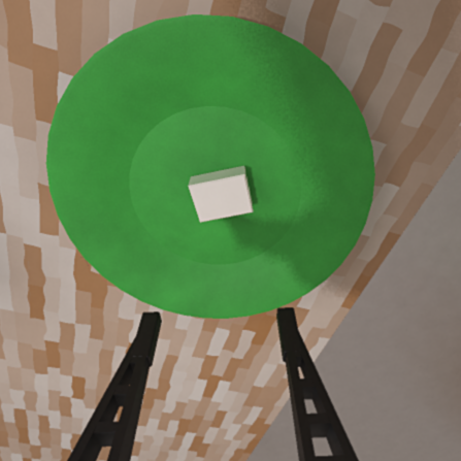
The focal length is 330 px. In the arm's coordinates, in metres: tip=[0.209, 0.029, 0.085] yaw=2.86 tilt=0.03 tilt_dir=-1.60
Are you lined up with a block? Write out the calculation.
Block: pixel (221, 194)
Spot straight below the gripper: (225, 210)
Gap right in the image: about -0.003 m
Gap up in the image: about 0.013 m
Image right, in the arm's axes = (cos(yaw), sin(yaw)) = (cos(2.86), sin(2.86)) = (-0.961, 0.278)
Image up, in the arm's axes = (-sin(yaw), cos(yaw)) = (-0.278, -0.961)
Move = gap right * image right + gap up * image up = -0.003 * (-0.961, 0.278) + 0.013 * (-0.278, -0.961) = (-0.001, -0.013) m
Target = tip + move = (0.209, 0.029) + (-0.001, -0.013) = (0.208, 0.016) m
Distance to move = sqrt((-0.001)^2 + (-0.013)^2) = 0.013 m
Lined up (within 0.02 m)? 0.013 < 0.02, so yes
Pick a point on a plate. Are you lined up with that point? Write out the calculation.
Plate: pixel (203, 124)
Spot straight below the gripper: (225, 210)
Gap right in the image: about -0.012 m
Gap up in the image: about 0.057 m
Image right, in the arm's axes = (cos(yaw), sin(yaw)) = (cos(2.86), sin(2.86)) = (-0.961, 0.278)
Image up, in the arm's axes = (-sin(yaw), cos(yaw)) = (-0.278, -0.961)
Move = gap right * image right + gap up * image up = -0.012 * (-0.961, 0.278) + 0.057 * (-0.278, -0.961) = (-0.004, -0.058) m
Target = tip + move = (0.209, 0.029) + (-0.004, -0.058) = (0.205, -0.029) m
Distance to move = sqrt((-0.004)^2 + (-0.058)^2) = 0.058 m
Lined up (within 0.02 m)? 0.058 >= 0.02, so no
